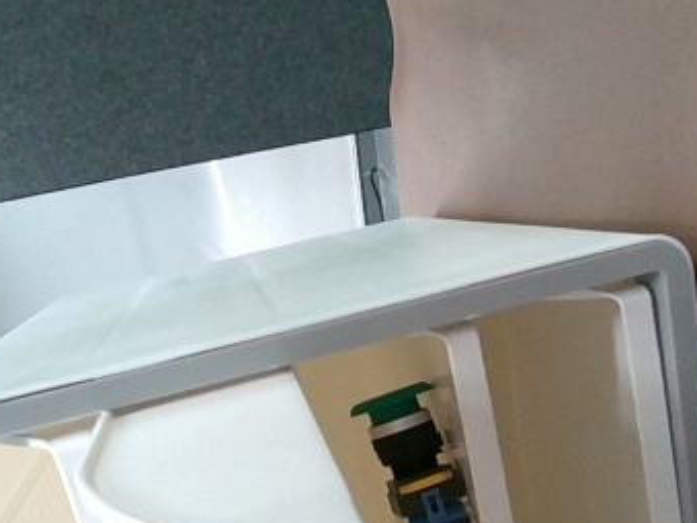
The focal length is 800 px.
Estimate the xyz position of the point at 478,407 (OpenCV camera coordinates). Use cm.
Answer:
(4.6, 5.2, 27.7)

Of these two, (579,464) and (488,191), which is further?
(488,191)

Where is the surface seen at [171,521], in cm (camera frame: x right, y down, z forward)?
(-3.5, 5.2, 15.5)

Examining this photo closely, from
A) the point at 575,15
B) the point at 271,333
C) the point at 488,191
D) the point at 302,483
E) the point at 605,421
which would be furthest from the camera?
the point at 488,191

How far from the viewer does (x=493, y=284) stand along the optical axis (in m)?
0.265

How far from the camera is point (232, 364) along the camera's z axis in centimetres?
25.5

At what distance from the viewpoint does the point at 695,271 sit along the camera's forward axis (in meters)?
0.287

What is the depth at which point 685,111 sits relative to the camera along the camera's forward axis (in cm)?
27.7

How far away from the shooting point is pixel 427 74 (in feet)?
1.872

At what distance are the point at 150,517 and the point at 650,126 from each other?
23.4 cm

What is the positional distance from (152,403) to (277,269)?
0.188 meters

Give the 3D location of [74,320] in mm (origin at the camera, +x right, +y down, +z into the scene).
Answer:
(-142, 31, 414)

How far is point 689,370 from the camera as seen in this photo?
284 millimetres

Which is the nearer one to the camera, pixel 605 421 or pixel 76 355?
pixel 76 355

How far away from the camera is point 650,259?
0.904 feet

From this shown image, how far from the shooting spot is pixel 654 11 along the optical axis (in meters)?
0.286

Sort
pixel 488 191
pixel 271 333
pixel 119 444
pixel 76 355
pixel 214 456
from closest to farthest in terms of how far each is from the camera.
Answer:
pixel 214 456, pixel 119 444, pixel 271 333, pixel 76 355, pixel 488 191

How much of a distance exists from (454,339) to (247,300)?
0.350 feet

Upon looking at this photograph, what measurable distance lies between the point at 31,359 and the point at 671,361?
24.1 centimetres

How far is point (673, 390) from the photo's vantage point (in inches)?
11.28

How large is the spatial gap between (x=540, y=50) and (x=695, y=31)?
0.405 feet

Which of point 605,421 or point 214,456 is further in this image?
point 605,421

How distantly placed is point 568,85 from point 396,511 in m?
0.204
